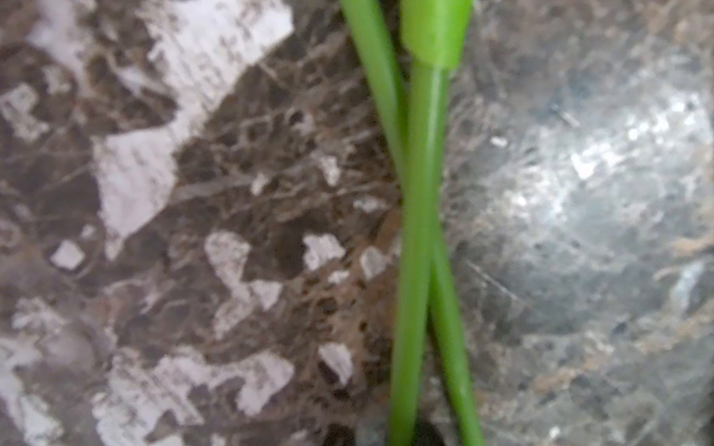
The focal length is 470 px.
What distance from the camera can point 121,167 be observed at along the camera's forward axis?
73 millimetres

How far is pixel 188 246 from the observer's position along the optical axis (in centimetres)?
7.9

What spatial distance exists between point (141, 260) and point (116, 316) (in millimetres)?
12

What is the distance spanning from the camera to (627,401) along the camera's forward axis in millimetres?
91

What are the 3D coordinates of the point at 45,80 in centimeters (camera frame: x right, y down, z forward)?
(-4.4, -1.9, 6.8)

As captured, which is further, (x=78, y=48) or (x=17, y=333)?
(x=17, y=333)

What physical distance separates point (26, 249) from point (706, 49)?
4.27 inches

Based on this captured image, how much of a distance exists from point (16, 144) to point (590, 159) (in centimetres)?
8.7

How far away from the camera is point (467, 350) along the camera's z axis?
0.09m

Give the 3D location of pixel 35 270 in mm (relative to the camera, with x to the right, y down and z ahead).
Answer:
(-53, 7, 82)

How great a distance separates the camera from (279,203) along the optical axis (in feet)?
0.24

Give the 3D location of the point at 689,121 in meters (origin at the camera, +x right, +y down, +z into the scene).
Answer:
(0.050, -0.014, 0.067)

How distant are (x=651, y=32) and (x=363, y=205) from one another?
0.05 metres

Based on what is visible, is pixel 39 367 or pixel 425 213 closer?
pixel 425 213

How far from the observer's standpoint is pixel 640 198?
0.07m

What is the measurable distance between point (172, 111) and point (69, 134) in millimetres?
16

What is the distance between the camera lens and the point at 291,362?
0.291 feet

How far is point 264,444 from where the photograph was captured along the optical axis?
0.10m

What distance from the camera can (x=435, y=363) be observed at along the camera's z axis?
0.09 meters

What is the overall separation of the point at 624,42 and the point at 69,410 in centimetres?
11.3

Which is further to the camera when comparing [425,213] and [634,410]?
[634,410]
